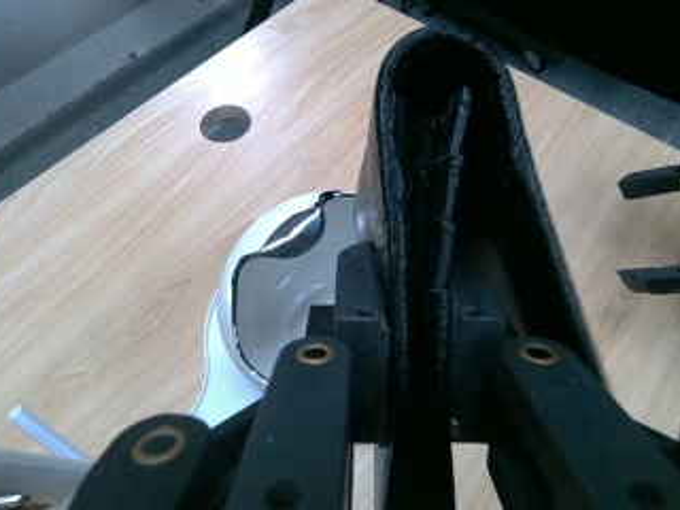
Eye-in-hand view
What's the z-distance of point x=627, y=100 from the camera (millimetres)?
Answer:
Somewhere near 1212 millimetres.
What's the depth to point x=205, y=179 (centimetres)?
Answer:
Close to 42.0 centimetres.
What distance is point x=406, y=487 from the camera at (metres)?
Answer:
Point x=406, y=487 sits about 0.080 metres away.
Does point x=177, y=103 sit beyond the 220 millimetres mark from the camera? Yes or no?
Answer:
yes
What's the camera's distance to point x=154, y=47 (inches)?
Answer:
About 54.9 inches.
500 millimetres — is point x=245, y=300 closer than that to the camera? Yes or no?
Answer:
yes
